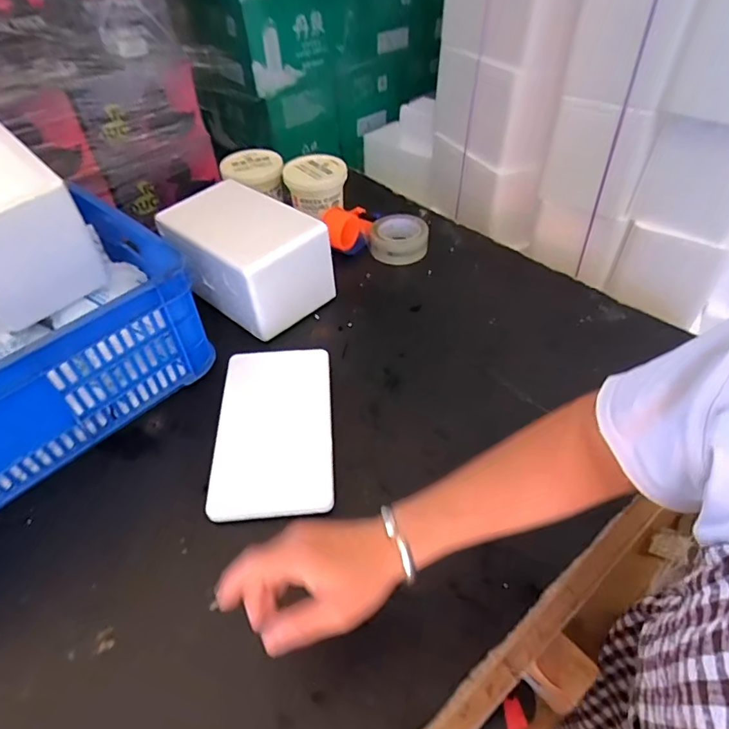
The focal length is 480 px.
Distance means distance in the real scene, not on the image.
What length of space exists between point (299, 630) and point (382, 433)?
30.7 cm

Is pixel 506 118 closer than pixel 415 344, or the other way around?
pixel 415 344

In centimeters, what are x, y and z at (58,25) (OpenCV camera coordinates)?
(-53.1, -58.8, 83.6)

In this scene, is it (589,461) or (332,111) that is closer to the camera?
(589,461)

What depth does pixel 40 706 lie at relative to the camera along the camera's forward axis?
48.5 centimetres

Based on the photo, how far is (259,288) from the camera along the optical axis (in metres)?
0.688

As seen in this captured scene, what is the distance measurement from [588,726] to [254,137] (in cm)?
140.8

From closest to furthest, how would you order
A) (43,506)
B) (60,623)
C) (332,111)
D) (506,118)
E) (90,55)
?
(60,623) → (43,506) → (90,55) → (506,118) → (332,111)

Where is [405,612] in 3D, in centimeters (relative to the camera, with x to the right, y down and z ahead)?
(4.1, 24.9, 48.3)

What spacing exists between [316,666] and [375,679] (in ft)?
0.183

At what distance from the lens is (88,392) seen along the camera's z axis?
592mm

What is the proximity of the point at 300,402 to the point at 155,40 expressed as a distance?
795 millimetres

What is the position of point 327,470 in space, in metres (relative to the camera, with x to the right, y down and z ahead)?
(-0.045, 0.130, 0.591)

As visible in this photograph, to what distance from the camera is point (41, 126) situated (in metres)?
0.885

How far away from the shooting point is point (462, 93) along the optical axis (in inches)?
42.24

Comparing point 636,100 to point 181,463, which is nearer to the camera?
point 181,463

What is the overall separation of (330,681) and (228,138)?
1.421m

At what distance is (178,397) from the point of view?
688 mm

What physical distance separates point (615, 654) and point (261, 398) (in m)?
0.519

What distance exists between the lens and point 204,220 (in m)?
0.808

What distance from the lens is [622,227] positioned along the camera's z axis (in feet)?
2.836

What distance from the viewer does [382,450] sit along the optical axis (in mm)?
627

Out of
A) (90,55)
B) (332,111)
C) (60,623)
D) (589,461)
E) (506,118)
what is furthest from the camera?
(332,111)
